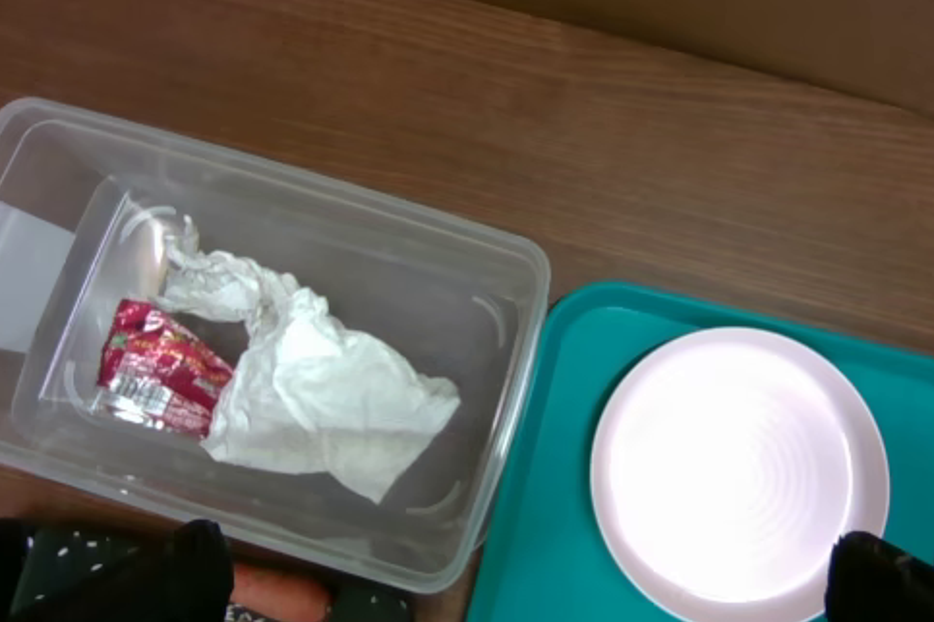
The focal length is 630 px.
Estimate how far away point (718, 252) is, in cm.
43.7
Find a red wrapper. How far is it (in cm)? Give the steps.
Pixel: (167, 373)
Endpoints: (147, 423), (180, 324)
Span in pixels = sqrt((180 - 147)**2 + (423 - 324)**2) = 104 px
Actual span ~ 6.5 cm
Depth = focal length * actual span / span in pixels = 630 * 6.5 / 104 = 39.4 cm
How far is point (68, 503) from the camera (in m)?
0.405
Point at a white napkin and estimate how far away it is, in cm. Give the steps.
Pixel: (329, 408)
Endpoints: (221, 460), (326, 302)
Span in pixels = sqrt((326 - 221)**2 + (460 - 302)**2) = 190 px
Actual span ~ 10.7 cm
Depth = focal length * actual span / span in pixels = 630 * 10.7 / 190 = 35.5 cm
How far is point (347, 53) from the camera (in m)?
0.460
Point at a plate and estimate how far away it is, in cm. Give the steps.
Pixel: (737, 458)
Endpoints: (646, 596), (824, 360)
Span in pixels = sqrt((824 - 646)**2 + (596 - 360)**2) = 296 px
Actual span ~ 18.8 cm
Depth = focal length * actual span / span in pixels = 630 * 18.8 / 296 = 40.0 cm
